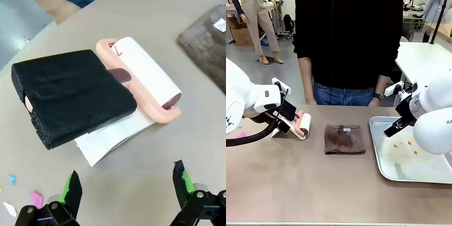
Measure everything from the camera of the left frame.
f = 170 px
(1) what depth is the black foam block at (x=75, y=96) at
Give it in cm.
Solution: Around 13 cm.
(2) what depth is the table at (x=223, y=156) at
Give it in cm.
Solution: Around 21 cm.
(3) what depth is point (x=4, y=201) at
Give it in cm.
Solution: Around 26 cm.
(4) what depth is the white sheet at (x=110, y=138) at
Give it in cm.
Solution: Around 18 cm.
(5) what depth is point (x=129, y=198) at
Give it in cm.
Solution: Around 22 cm.
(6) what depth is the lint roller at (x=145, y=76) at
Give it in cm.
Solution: Around 19 cm.
